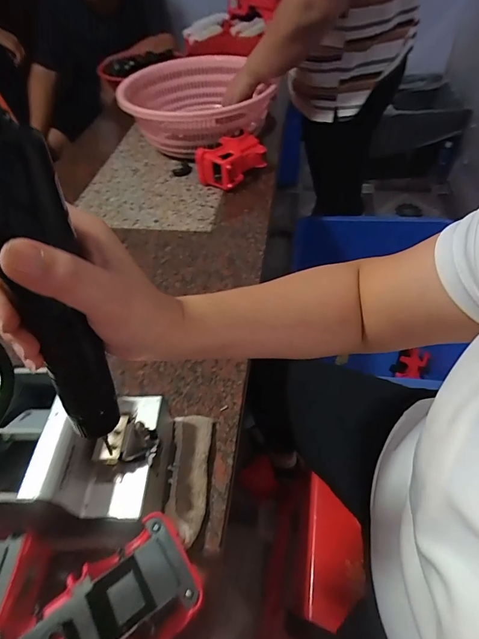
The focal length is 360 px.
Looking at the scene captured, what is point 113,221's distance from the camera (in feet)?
2.497

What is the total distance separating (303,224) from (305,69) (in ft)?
1.468

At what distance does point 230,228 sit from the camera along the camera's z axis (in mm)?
721

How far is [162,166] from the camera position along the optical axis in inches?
35.87

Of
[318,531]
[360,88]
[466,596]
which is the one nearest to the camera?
[466,596]

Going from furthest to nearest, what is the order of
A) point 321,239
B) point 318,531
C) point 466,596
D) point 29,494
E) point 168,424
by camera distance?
point 321,239 → point 318,531 → point 168,424 → point 29,494 → point 466,596

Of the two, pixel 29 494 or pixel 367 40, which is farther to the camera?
pixel 367 40

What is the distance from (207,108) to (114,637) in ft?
3.790

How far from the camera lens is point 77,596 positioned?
0.281 m

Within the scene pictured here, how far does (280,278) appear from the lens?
33.0 centimetres

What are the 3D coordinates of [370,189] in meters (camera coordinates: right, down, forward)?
(0.697, -0.693, 1.926)

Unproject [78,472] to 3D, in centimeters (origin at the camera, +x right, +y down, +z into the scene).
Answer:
(-14.7, 13.9, 33.1)

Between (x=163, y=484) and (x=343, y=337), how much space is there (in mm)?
253

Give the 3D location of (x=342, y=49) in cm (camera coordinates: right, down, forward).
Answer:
(22.3, -58.3, 78.2)

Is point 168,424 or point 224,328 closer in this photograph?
point 224,328

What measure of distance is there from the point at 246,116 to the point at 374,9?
310mm

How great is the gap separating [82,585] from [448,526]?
0.896ft

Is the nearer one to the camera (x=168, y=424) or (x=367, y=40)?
(x=168, y=424)

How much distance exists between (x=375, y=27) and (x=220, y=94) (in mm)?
450

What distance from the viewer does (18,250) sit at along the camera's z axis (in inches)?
5.65

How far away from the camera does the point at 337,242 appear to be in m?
1.230

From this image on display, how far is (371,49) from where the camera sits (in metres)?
0.780

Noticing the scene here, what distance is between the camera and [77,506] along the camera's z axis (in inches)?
13.47
